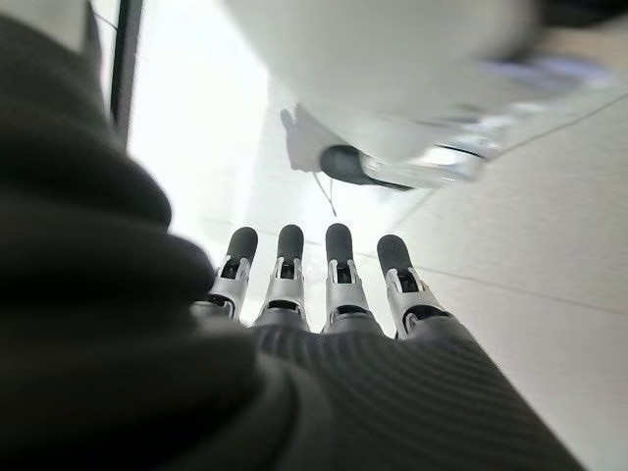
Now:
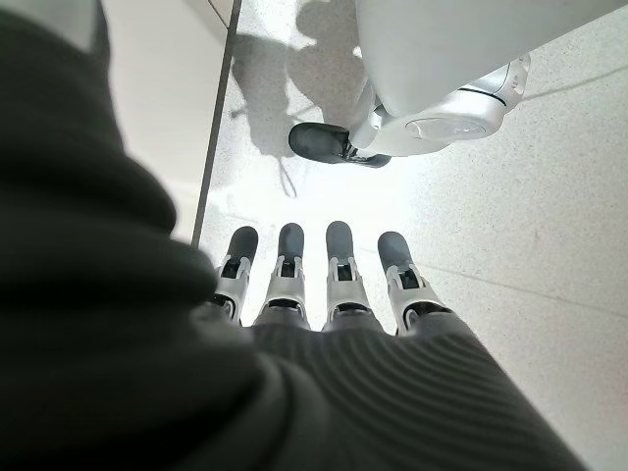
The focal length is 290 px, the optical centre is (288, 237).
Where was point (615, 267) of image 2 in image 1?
[501, 236]
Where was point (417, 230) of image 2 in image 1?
[301, 213]
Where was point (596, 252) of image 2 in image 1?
[476, 222]
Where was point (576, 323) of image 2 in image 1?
[469, 298]
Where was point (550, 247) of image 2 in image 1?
[429, 220]
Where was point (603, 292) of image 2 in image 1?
[493, 264]
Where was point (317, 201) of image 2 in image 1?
[207, 193]
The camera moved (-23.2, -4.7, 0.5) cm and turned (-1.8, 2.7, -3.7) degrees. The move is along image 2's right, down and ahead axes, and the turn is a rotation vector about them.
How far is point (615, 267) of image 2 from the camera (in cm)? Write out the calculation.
Match in image 1: (501, 236)
Lens distortion: too large to triangulate
Depth by eye: about 47.2 cm
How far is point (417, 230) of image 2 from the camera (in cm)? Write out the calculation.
Match in image 1: (301, 213)
Lens distortion: small
With the camera's turn undone = (301, 213) rotated by (1.8, -2.7, 3.7) degrees = (289, 204)
Shift in x = 289 - 417 = -128 px
Pixels from centre = 289 - 288 = 1 px
Depth = (focal length * move right - pixels from centre * move ahead) / shift = (290 * (-23.2) - 1 * 0.5) / (-128) = (-6728 - 0.5) / (-128) = -6728.5 / (-128) = 52.6 cm
